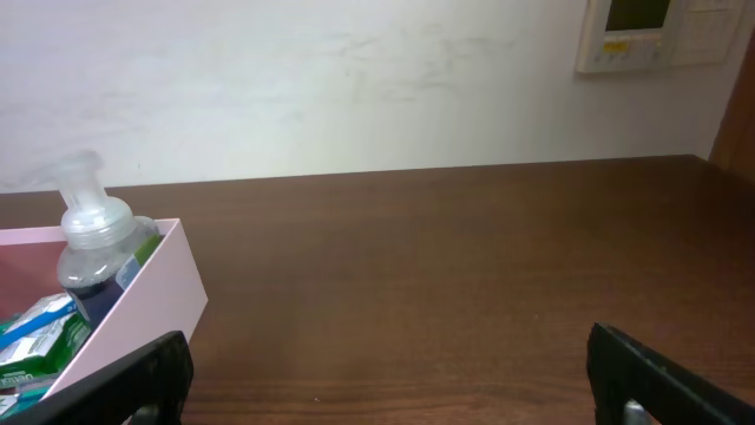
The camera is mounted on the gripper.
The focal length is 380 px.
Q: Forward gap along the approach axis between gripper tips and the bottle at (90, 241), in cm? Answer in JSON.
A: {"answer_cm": 15.3}
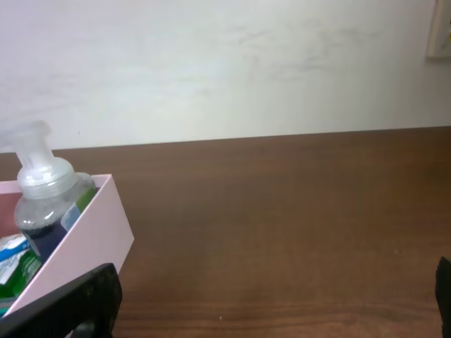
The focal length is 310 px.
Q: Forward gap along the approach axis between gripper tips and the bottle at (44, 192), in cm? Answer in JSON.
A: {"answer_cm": 15.3}
